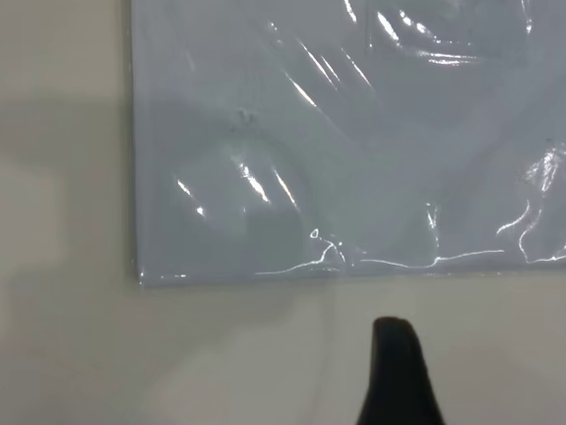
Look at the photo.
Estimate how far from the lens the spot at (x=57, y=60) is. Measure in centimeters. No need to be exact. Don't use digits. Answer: Twenty-nine centimetres
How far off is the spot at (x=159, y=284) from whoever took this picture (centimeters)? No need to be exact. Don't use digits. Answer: Thirty centimetres
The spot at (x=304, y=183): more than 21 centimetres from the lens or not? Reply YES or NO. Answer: YES
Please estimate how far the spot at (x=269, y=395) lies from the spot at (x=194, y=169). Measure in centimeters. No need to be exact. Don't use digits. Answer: Thirteen centimetres
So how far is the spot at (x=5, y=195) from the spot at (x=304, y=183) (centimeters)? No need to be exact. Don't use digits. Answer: Fourteen centimetres
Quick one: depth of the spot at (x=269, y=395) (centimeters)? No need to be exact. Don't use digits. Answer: Thirty-two centimetres
